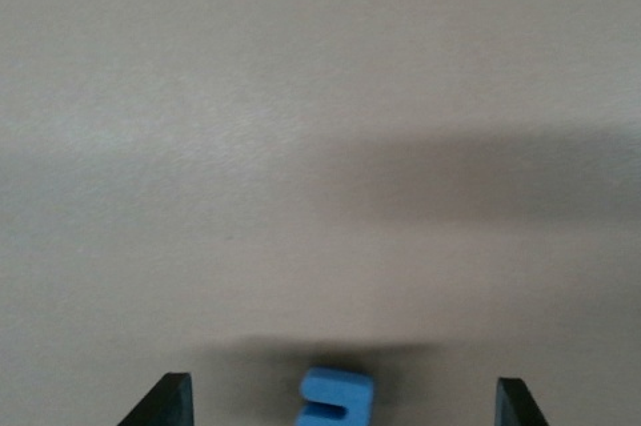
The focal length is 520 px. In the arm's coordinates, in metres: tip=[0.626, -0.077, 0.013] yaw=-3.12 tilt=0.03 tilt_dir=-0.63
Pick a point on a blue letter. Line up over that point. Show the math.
Blue letter: pixel (333, 422)
Where the gripper would land: (347, 387)
Offset right in the picture ≈ -0.005 m
Offset up in the picture ≈ -0.013 m
Picture right, in the arm's axes = (cos(yaw), sin(yaw)) = (cos(-3.12), sin(-3.12)) = (-1.000, -0.022)
Picture up, in the arm's axes = (-sin(yaw), cos(yaw)) = (0.022, -1.000)
Move = offset right × picture right + offset up × picture up = -0.005 × (-1.000, -0.022) + (-0.013) × (0.022, -1.000) = (0.005, 0.013) m
Target = tip + move = (0.626, -0.077) + (0.005, 0.013) = (0.631, -0.064) m
Distance to move = √(0.005² + 0.013²) = 0.014 m
Lined up before the move (within 0.02 m)? 0.014 < 0.02, so yes
